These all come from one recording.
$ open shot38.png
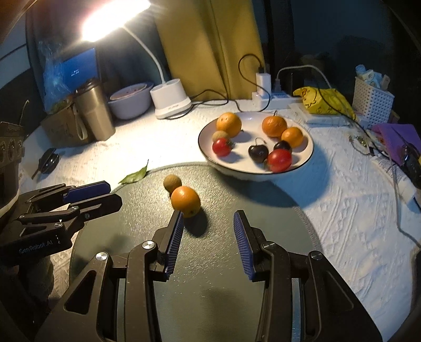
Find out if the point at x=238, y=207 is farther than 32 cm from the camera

No

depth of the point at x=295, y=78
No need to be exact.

30 cm

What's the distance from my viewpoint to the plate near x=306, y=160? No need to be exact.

17 cm

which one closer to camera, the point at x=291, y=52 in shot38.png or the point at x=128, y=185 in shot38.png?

The point at x=128, y=185 in shot38.png

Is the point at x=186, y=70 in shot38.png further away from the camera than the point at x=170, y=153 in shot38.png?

Yes

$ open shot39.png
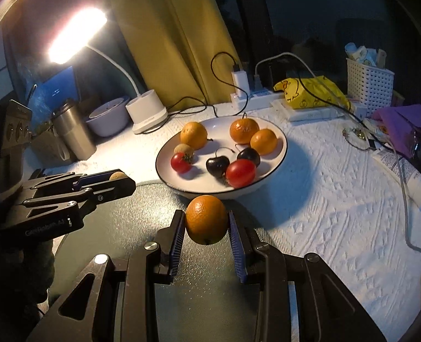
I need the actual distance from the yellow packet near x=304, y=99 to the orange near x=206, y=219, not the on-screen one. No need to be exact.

27 cm

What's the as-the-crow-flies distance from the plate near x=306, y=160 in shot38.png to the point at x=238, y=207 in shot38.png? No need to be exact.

10 cm

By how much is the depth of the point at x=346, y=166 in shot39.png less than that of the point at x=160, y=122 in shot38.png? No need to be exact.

21 cm

